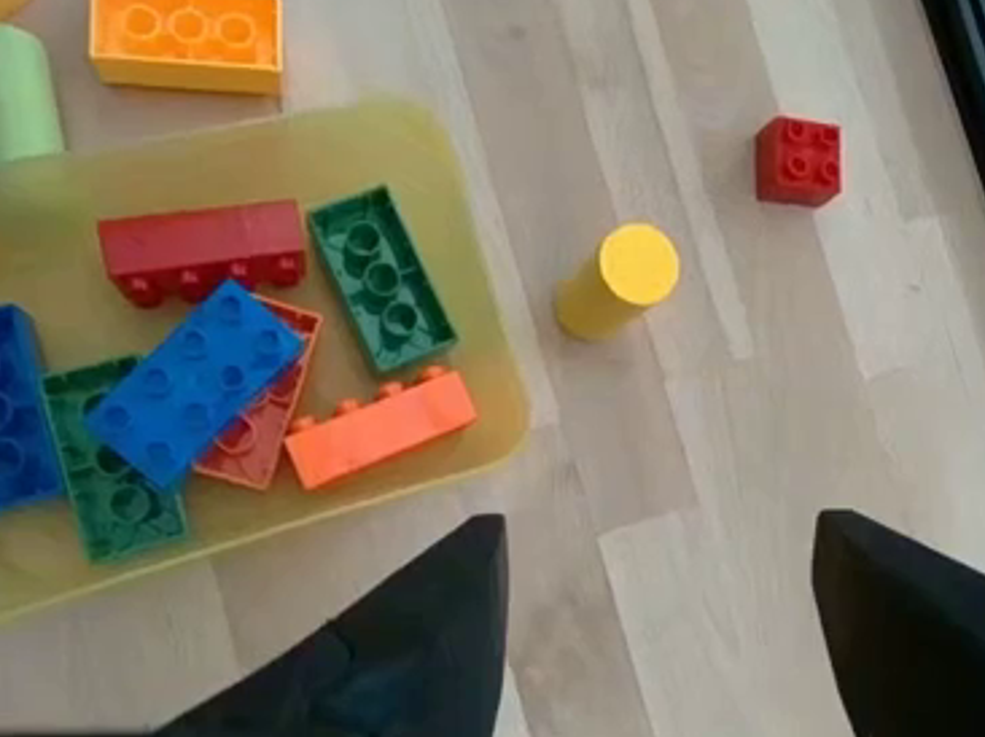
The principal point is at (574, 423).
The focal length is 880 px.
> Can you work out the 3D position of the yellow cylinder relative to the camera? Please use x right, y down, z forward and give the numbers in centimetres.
(1.5, -4.9, 30.2)
